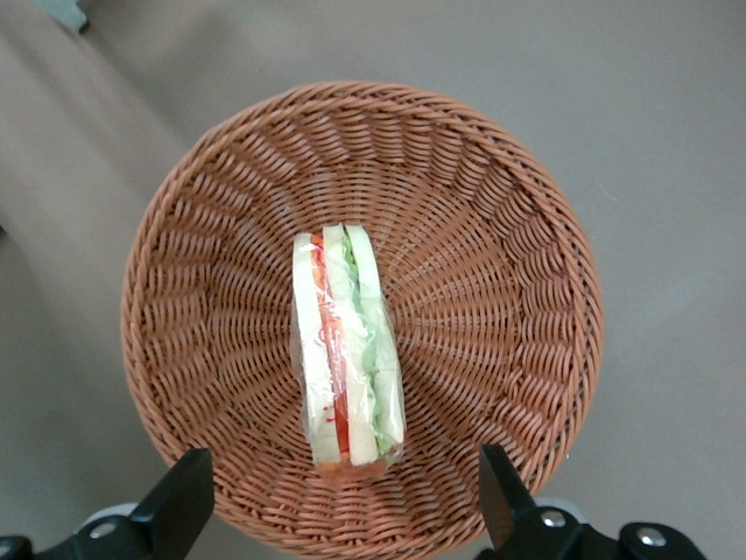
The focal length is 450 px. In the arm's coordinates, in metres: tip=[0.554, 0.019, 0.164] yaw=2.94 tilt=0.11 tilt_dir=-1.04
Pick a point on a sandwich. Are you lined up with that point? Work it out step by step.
Sandwich: pixel (347, 356)
Spot straight below the gripper: (359, 386)
Offset right in the image ≈ -0.007 m
Offset up in the image ≈ 0.012 m
Image right, in the arm's axes = (cos(yaw), sin(yaw)) = (cos(2.94), sin(2.94)) = (-0.980, 0.200)
Image up, in the arm's axes = (-sin(yaw), cos(yaw)) = (-0.200, -0.980)
Move = offset right × image right + offset up × image up = -0.007 × (-0.980, 0.200) + 0.012 × (-0.200, -0.980) = (0.004, -0.013) m
Target = tip + move = (0.554, 0.019) + (0.004, -0.013) = (0.558, 0.006) m
Length of the move = √(0.004² + (-0.013)²) = 0.014 m
Lined up (within 0.02 m)? 0.014 < 0.02, so yes
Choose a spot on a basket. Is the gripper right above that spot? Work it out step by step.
Basket: pixel (490, 209)
Spot straight below the gripper: (359, 386)
Offset right in the image ≈ 0.077 m
Offset up in the image ≈ 0.090 m
Image right, in the arm's axes = (cos(yaw), sin(yaw)) = (cos(2.94), sin(2.94)) = (-0.980, 0.200)
Image up, in the arm's axes = (-sin(yaw), cos(yaw)) = (-0.200, -0.980)
Move = offset right × image right + offset up × image up = 0.077 × (-0.980, 0.200) + 0.090 × (-0.200, -0.980) = (-0.093, -0.073) m
Target = tip + move = (0.554, 0.019) + (-0.093, -0.073) = (0.461, -0.054) m
Length of the move = √((-0.093)² + (-0.073)²) = 0.118 m
Lined up (within 0.02 m)? 0.118 ≥ 0.02, so no
